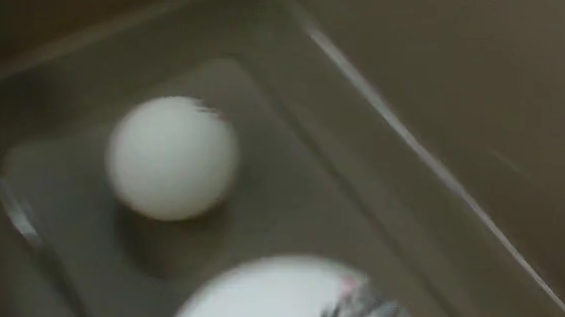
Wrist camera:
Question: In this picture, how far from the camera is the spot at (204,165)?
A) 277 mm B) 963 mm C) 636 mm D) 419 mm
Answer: A)

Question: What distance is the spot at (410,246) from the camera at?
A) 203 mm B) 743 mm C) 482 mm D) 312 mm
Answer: D)

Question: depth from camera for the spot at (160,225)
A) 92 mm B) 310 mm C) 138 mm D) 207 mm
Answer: B)

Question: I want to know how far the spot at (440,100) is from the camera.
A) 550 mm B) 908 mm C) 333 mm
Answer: C)

